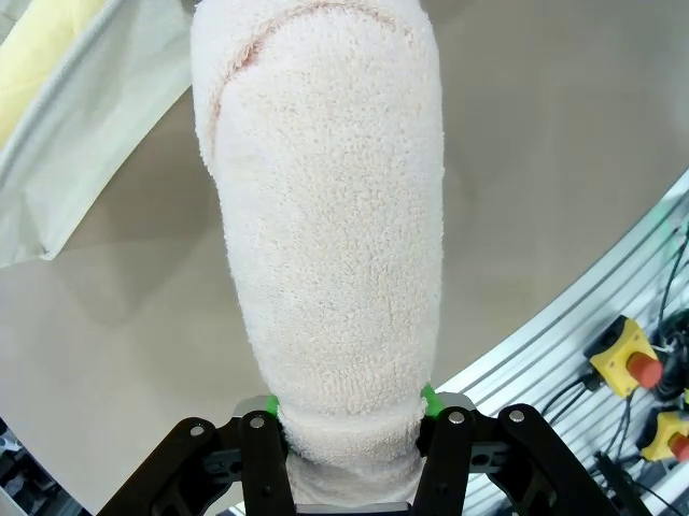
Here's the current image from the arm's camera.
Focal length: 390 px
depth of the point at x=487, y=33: 25 cm.
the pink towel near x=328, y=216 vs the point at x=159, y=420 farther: The point at x=159, y=420.
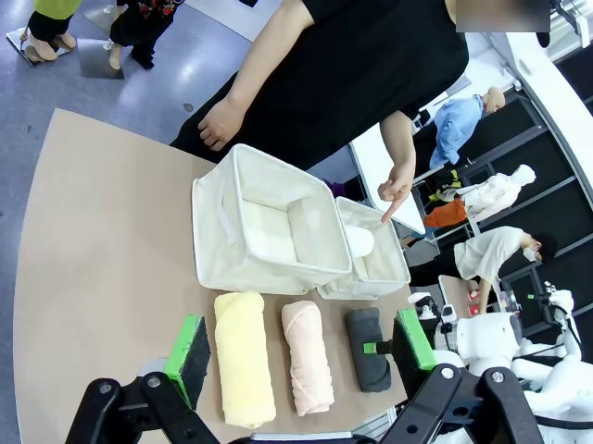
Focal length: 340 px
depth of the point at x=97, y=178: 47 cm.
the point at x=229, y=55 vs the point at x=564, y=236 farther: The point at x=564, y=236.
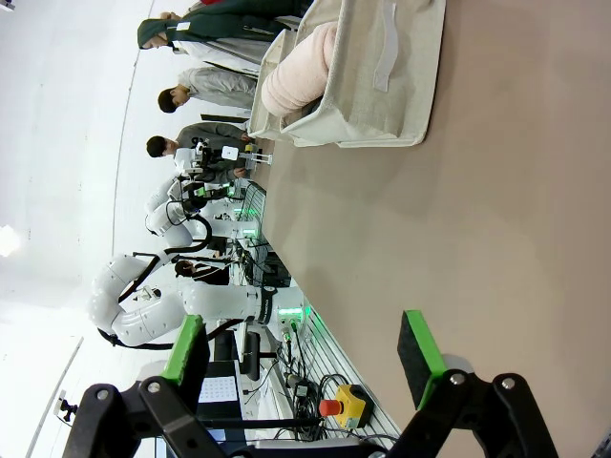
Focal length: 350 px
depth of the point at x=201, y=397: 127 cm.
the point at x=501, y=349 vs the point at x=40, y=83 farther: The point at x=40, y=83.
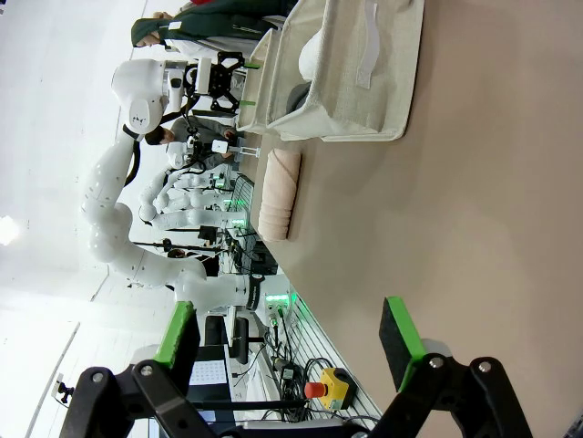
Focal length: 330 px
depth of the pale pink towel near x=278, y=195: 74 cm.
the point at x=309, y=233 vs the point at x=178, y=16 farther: The point at x=178, y=16.
